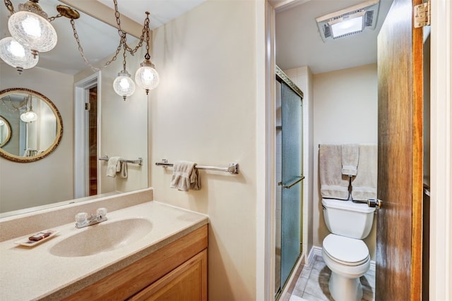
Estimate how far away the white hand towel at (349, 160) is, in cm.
204.1
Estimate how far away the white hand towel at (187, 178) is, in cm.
123.4
